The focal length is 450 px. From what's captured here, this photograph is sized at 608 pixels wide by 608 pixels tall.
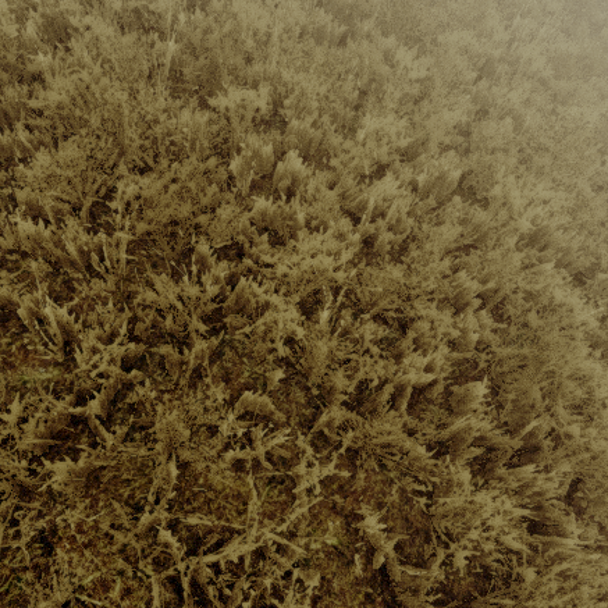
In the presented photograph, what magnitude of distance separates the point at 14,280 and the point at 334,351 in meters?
2.22

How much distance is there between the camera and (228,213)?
10.8 ft

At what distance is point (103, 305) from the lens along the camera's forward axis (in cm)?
311

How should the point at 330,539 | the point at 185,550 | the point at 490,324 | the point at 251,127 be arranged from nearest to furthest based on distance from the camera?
1. the point at 185,550
2. the point at 330,539
3. the point at 490,324
4. the point at 251,127

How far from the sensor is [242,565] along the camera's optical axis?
2585 millimetres

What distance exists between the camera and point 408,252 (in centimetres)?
392

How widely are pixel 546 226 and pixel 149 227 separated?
3590 mm

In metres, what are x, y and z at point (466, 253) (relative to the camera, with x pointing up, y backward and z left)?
(0.48, -4.29, -1.56)

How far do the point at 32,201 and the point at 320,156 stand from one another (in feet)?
8.40

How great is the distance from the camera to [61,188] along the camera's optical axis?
3180 mm

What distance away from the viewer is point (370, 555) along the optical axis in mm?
2792

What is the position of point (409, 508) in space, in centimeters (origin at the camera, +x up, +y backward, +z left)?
(-137, -300, -71)

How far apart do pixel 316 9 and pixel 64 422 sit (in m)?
5.34

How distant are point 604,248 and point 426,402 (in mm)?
2529

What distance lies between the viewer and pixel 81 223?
3091mm

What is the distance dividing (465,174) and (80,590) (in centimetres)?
467

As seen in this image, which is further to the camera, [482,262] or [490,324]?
[482,262]

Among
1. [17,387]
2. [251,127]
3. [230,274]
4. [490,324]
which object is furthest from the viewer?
[251,127]

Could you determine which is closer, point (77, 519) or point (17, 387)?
point (77, 519)

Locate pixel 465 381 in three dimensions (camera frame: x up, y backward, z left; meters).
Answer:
(-0.63, -3.59, -1.29)

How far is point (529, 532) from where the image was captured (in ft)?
10.3

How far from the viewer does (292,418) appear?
3082 mm

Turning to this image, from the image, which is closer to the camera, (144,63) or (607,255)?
(144,63)
